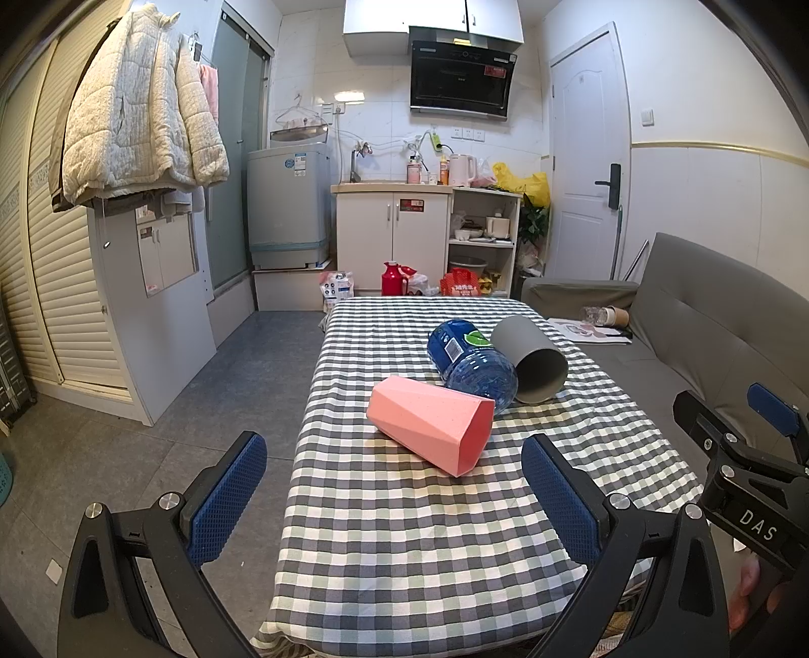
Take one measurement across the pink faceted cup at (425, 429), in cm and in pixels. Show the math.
Actual size ≈ 5.8 cm
Endpoints: (419, 456), (437, 386)
Size in the image = √((437 - 419)² + (456 - 386)²) = 72 px
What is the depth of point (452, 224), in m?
1.983
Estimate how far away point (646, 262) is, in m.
1.021
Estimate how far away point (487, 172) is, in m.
1.871
